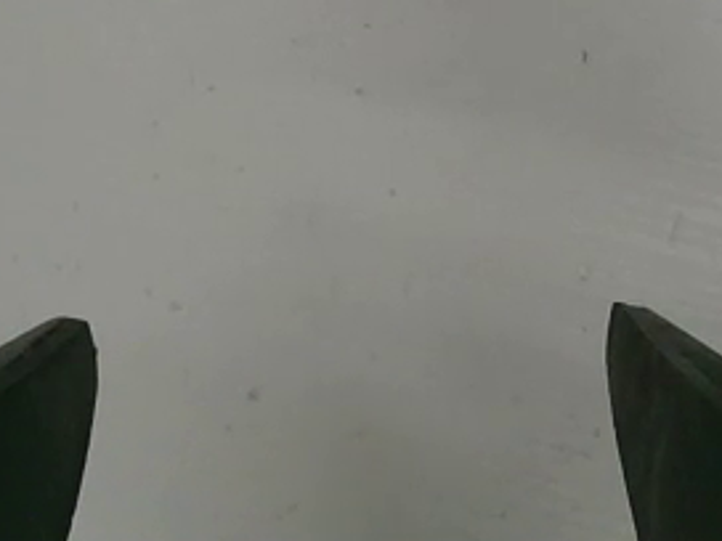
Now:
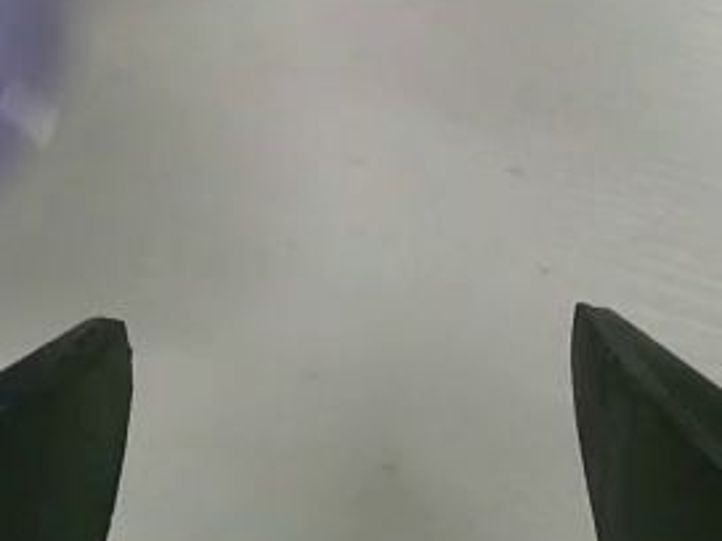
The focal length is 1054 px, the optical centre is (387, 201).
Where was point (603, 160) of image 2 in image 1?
[445, 75]
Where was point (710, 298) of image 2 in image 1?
[552, 211]
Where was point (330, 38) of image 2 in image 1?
out of view
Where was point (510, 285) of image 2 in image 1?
[360, 206]
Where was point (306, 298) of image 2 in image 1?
[168, 228]
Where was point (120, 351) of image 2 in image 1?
on the gripper
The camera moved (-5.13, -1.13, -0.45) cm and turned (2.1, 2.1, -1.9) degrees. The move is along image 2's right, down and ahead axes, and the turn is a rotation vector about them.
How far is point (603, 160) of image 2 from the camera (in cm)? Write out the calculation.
In image 1: (445, 75)
Lens distortion: small
Corrected for the turn = (445, 75) rotated by (-2.1, -2.1, 1.9) degrees = (410, 116)
Disparity in x = 410 − 603 = -193 px
Pixels from centre = 410 − 387 = 23 px
Depth = (focal length × move right − pixels from centre × move ahead) ÷ disparity = (1054 × (-5.13) − 23 × (-0.45)) ÷ (-193) = (-5407.02 − (-10.35)) ÷ (-193) = -5396.67 ÷ (-193) = 28.0 cm
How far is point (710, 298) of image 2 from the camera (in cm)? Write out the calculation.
In image 1: (552, 211)
Lens distortion: small
Corrected for the turn = (552, 211) rotated by (-2.1, -2.1, 1.9) degrees = (512, 254)
Disparity in x = 512 − 710 = -198 px
Pixels from centre = 512 − 387 = 125 px
Depth = (focal length × move right − pixels from centre × move ahead) ÷ disparity = (1054 × (-5.13) − 125 × (-0.45)) ÷ (-198) = (-5407.02 − (-56.25)) ÷ (-198) = -5350.77 ÷ (-198) = 27.0 cm
